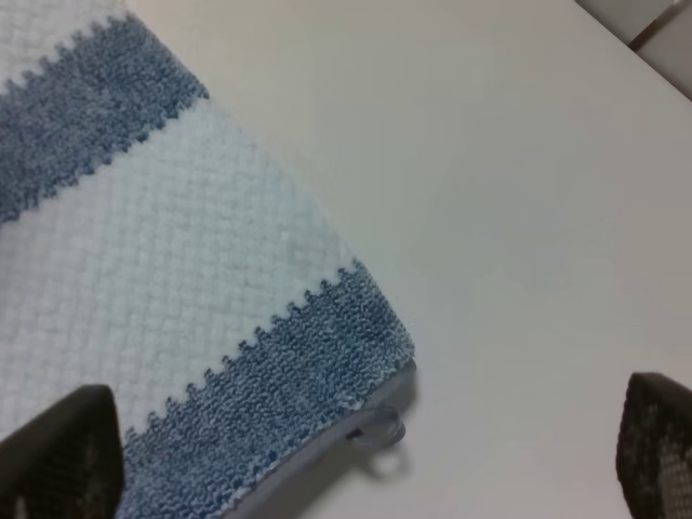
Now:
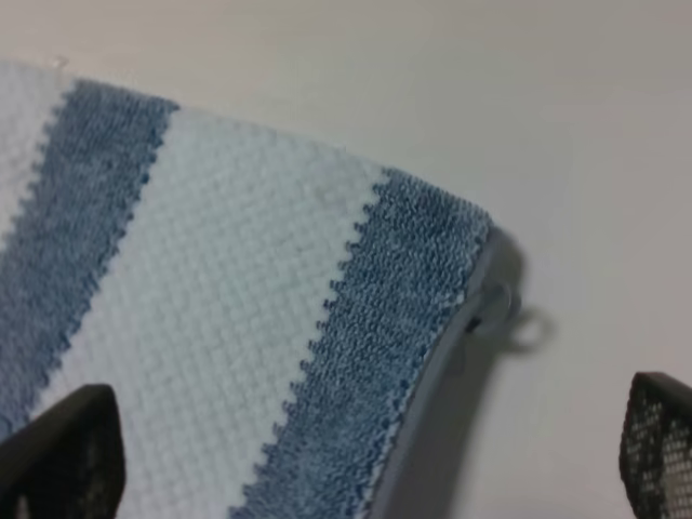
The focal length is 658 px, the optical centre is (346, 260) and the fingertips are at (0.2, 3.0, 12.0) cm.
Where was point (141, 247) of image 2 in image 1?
[101, 193]
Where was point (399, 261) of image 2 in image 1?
[326, 344]
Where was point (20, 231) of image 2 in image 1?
out of view
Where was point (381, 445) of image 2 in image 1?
[223, 501]
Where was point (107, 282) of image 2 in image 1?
[49, 206]
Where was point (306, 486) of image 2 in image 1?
[133, 503]
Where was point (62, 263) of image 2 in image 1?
[15, 162]
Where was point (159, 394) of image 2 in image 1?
[37, 338]
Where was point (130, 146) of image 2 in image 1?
[146, 101]
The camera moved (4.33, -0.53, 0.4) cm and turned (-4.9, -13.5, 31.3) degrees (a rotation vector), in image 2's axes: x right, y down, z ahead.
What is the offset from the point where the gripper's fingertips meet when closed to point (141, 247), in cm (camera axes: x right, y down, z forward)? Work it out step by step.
Match in image 1: (101, 193)
Lens distortion: small
Without the rotation = (101, 193) rotated by (4.9, 13.5, -31.3) degrees = (245, 234)
Parallax in x = 245 - 141 = 104 px
Pixels from centre = 245 - 346 = -101 px
Depth = (focal length * move right - pixels from centre * move ahead) / parallax = (658 * 4.33 - (-101) * 0.4) / 104 = (2849.14 - (-40.4)) / 104 = 2889.54 / 104 = 27.8 cm
Right of the camera = (x - centre x) * depth / focal length = (141 - 346) * 27.8 / 658 = -8.7 cm
Down from the camera = (y - centre y) * depth / focal length = (247 - 260) * 27.8 / 658 = -0.5 cm
From the fingertips = (right, down, depth) - fingertips = (-8.7, -0.5, 27.8) - (0.2, 3.0, 12.0) = (-8.9, -3.5, 15.8) cm
Would closing now pinch that exact spot? no
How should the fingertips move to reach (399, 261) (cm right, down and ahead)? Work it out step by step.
Match in image 1: (326, 344)
Lens distortion: small
Without the rotation = (326, 344) rotated by (4.9, 13.5, -31.3) degrees = (508, 247)
Parallax in x = 508 - 399 = 109 px
Pixels from centre = 508 - 346 = 162 px
Depth = (focal length * move right - pixels from centre * move ahead) / parallax = (658 * 4.33 - 162 * 0.4) / 109 = (2849.14 - 64.8) / 109 = 2784.34 / 109 = 25.5 cm
Right of the camera = (x - centre x) * depth / focal length = (399 - 346) * 25.5 / 658 = 2.1 cm
Down from the camera = (y - centre y) * depth / focal length = (261 - 260) * 25.5 / 658 = 0.0 cm
From the fingertips = (right, down, depth) - fingertips = (2.1, 0.0, 25.5) - (0.2, 3.0, 12.0) = (1.9, -3.0, 13.5) cm
Would closing now pinch that exact spot? no
